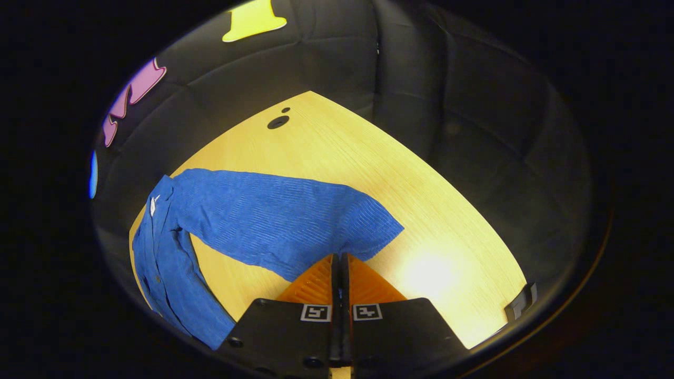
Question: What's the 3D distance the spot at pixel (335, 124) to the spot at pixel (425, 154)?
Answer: 446 mm

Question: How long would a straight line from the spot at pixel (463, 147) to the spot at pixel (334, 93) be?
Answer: 471 mm

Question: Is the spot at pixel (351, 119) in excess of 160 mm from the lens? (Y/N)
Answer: Y

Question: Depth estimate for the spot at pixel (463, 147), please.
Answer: 412 mm

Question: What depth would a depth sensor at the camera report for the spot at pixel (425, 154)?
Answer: 575 mm

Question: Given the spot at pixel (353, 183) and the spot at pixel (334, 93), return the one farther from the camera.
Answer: the spot at pixel (334, 93)

